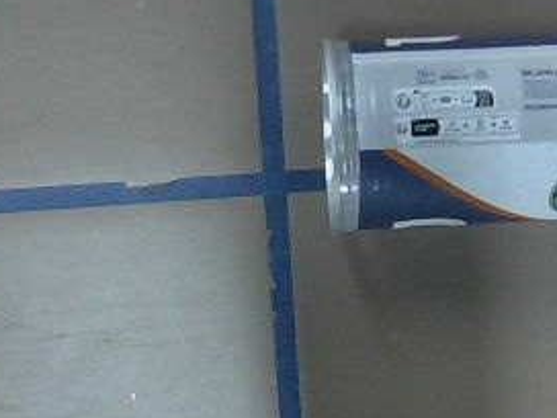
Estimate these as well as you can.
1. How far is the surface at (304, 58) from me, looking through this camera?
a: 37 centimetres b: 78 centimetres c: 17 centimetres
a
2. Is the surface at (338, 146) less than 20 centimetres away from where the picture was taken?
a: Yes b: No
b
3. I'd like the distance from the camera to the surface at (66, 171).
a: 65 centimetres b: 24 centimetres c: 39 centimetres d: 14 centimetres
c
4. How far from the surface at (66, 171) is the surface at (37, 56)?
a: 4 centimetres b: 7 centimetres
a
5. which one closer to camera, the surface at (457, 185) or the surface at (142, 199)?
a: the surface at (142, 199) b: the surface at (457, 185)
b
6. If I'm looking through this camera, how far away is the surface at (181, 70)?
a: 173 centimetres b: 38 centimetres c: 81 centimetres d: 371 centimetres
b
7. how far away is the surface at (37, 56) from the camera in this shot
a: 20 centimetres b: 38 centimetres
b
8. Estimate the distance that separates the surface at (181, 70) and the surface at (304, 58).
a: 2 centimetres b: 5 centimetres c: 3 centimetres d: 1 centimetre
b
